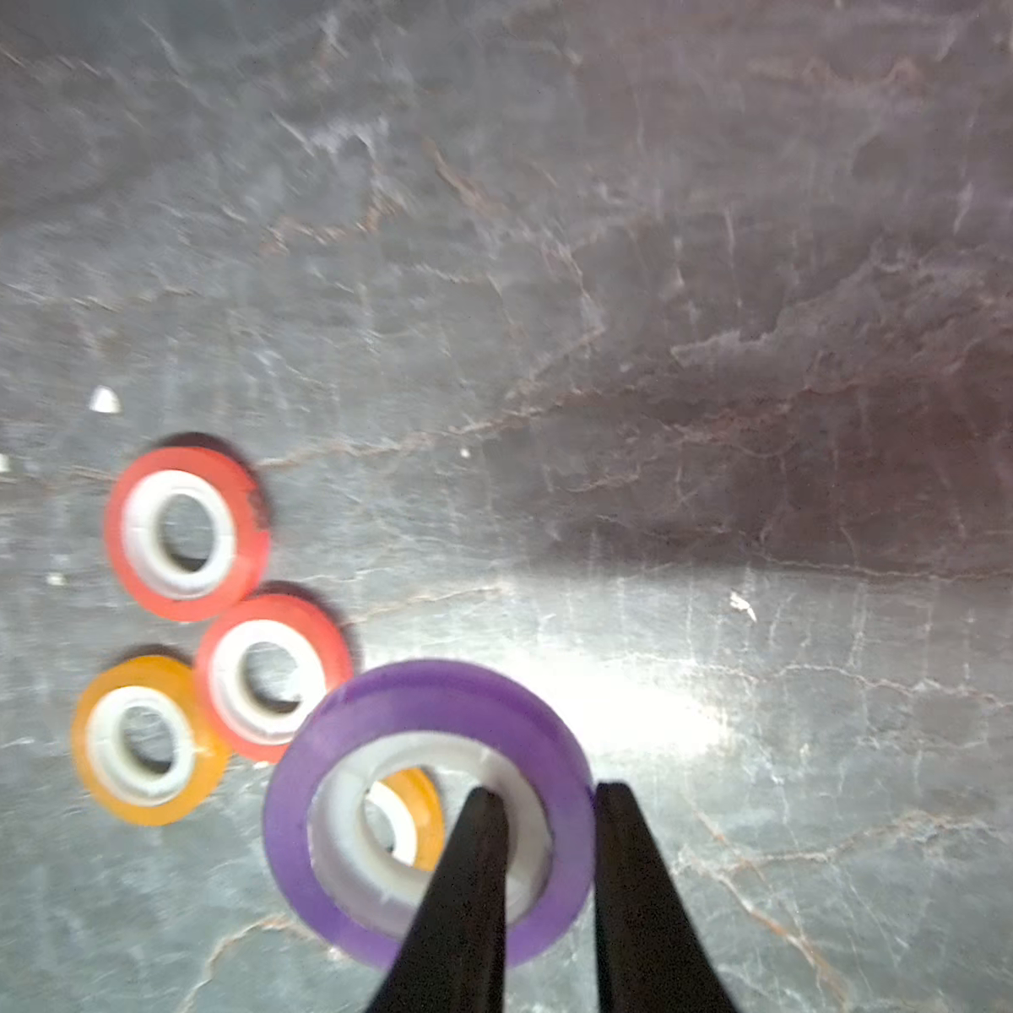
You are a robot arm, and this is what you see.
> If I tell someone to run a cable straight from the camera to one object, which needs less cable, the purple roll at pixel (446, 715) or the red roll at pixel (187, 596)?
the purple roll
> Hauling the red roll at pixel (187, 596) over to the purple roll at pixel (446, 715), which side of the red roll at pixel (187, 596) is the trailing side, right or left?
left
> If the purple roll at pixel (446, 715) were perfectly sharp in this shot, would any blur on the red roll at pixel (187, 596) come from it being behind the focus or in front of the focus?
behind the focus
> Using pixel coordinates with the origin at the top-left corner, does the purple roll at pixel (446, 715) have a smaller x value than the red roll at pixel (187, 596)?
no
